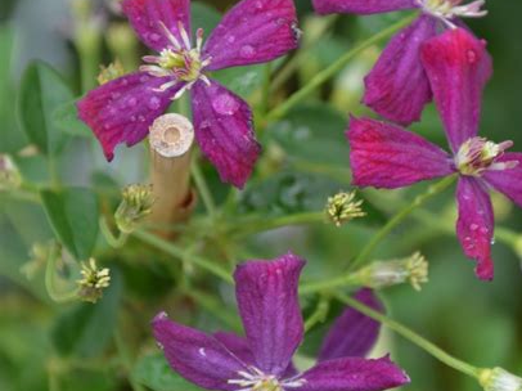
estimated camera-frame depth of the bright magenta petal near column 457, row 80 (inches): 12.5
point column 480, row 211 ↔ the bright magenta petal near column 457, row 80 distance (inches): 0.9
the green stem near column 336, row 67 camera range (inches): 13.0
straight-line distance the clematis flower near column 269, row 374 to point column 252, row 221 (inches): 1.6
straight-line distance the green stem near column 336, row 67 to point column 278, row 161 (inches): 1.6
